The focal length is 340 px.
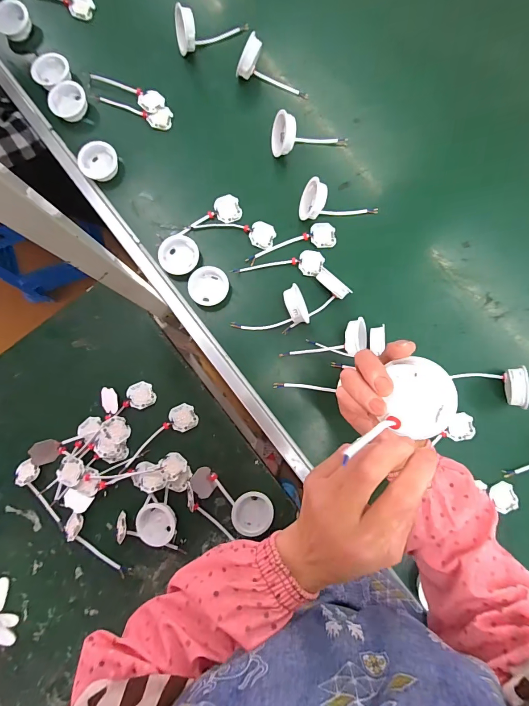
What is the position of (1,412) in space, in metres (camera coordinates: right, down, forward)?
(-0.499, 0.113, 0.638)

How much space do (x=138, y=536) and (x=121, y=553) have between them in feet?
0.199

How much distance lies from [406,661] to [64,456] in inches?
23.86

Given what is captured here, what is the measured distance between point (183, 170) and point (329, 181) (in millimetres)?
286

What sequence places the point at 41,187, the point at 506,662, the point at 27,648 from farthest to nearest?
the point at 41,187 > the point at 27,648 > the point at 506,662

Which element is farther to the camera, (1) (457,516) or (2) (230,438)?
(2) (230,438)

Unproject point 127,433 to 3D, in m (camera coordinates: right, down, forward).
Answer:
(-0.253, 0.149, 0.623)

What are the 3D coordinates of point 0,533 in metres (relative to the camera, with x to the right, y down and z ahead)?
(-0.489, 0.333, 0.623)

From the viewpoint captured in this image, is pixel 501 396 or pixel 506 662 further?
pixel 501 396

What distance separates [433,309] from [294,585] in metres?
0.541

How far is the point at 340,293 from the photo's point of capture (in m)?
0.584

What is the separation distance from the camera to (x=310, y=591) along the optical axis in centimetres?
27.7

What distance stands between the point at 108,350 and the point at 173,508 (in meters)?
0.320

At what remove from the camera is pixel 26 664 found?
0.590m

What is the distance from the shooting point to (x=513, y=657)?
0.281m

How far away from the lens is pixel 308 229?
2.080ft

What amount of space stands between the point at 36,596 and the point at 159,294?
58.5 cm

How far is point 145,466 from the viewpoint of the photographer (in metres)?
0.615

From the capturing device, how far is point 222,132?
0.676 meters

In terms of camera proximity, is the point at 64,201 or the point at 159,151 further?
the point at 64,201

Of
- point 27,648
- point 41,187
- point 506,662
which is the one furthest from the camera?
point 41,187

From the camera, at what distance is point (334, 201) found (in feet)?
2.147

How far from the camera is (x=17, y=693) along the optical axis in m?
0.584
